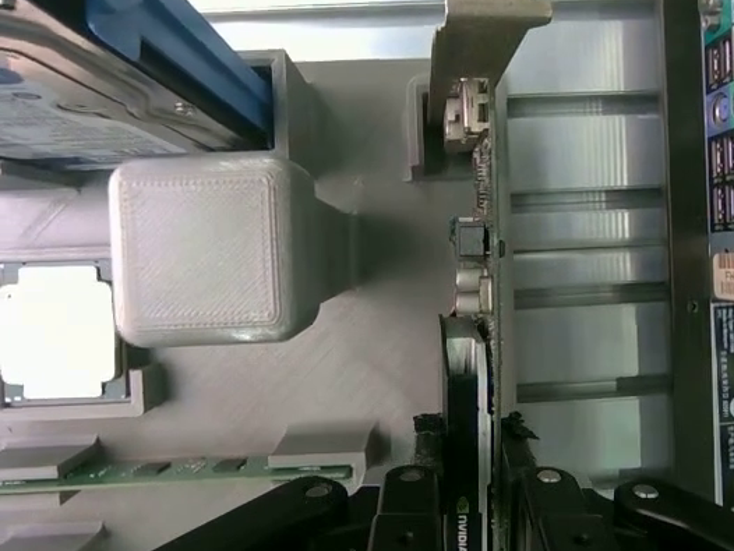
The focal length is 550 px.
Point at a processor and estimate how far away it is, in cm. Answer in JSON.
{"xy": [56, 342], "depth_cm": 20.0}
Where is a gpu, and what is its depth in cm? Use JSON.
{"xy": [468, 385], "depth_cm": 13.9}
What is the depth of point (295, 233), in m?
0.086
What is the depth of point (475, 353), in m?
0.140
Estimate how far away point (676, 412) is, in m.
0.220
